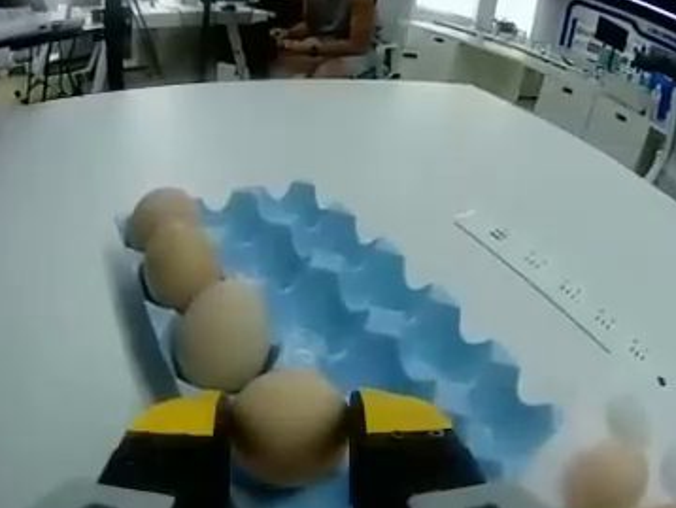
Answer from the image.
Prompt: What's the range from the camera to pixel (439, 163)?
Response: 462 mm

Prompt: What depth does the camera see pixel (48, 346) at?
Response: 170 mm

Prompt: 300 mm — is pixel (588, 393) closer than that to the camera?
Response: Yes

Prompt: how about pixel (523, 314), is it farther than 700 mm from the camera
Response: No

Prompt: How much distance lies between pixel (48, 346) and pixel (505, 429), point to point?
Response: 236 mm

Prompt: From the camera, how far is pixel (505, 429)?
Response: 164 mm

Prompt: How far back from the lens is pixel (146, 316)?
Response: 207 mm

